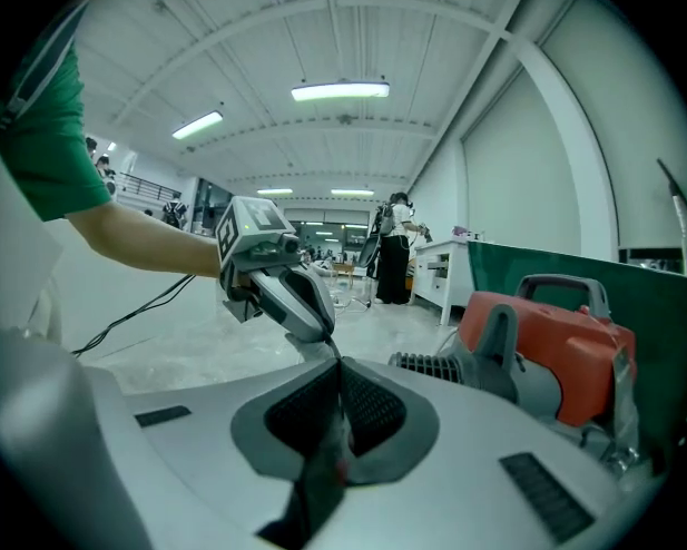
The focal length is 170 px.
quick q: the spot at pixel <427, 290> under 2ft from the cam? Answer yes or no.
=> no
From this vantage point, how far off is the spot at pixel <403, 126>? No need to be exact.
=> 7ft
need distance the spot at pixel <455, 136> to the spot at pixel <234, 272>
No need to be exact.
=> 11ft
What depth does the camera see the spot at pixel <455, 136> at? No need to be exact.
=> 6ft
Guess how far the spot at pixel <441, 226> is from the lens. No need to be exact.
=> 8ft
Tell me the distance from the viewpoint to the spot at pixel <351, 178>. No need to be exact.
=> 14ft
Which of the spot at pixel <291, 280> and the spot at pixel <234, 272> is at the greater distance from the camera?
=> the spot at pixel <291, 280>
